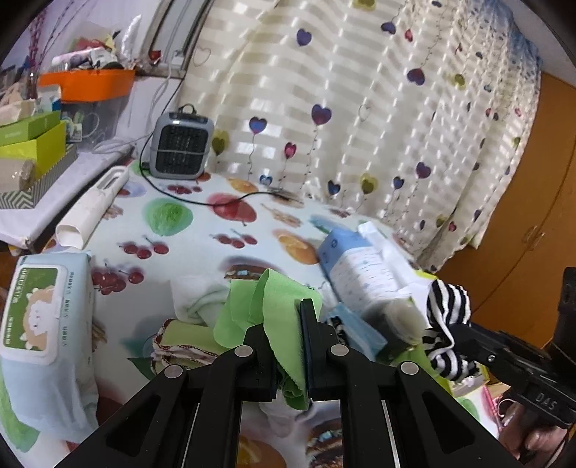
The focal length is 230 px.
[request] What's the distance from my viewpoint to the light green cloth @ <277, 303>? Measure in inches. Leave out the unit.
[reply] 4.2
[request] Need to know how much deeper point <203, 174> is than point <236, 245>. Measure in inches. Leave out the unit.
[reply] 6.0
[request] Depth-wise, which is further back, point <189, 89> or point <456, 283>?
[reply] point <456, 283>
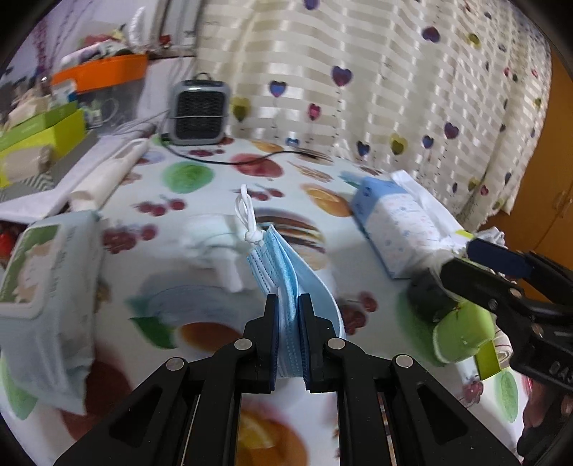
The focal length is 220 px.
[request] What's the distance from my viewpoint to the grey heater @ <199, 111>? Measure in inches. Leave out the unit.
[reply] 13.2
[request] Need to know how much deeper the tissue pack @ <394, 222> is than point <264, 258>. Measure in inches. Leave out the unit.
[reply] 4.1
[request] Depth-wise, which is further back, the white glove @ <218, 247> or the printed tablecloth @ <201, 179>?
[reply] printed tablecloth
